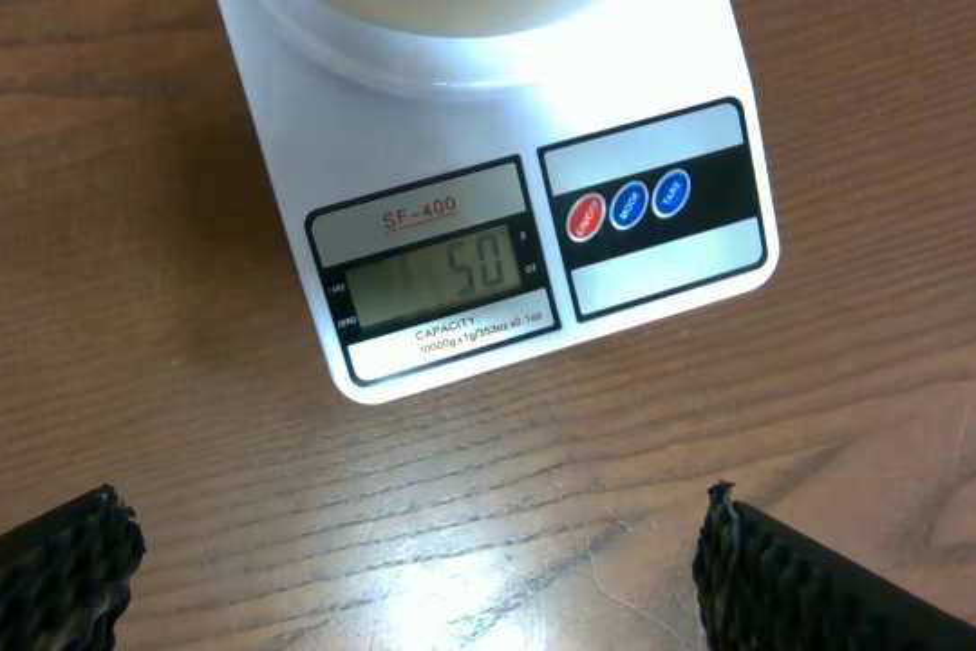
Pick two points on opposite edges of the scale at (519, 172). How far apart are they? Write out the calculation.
Physical size: about 14.8 cm
Opposite edges: (279, 207), (749, 76)
Size in the image = sqrt((749 - 279)^2 + (207 - 76)^2) = 488 px
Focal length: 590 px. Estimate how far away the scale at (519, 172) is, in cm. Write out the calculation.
Depth = focal length * physical size / size in the image = 590 * 14.8 / 488 = 17.9 cm
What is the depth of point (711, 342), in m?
0.204
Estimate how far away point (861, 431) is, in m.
0.209
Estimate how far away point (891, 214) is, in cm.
20.9
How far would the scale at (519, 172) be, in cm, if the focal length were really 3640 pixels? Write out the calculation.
Depth = focal length * physical size / size in the image = 3640 * 14.8 / 488 = 110.4 cm
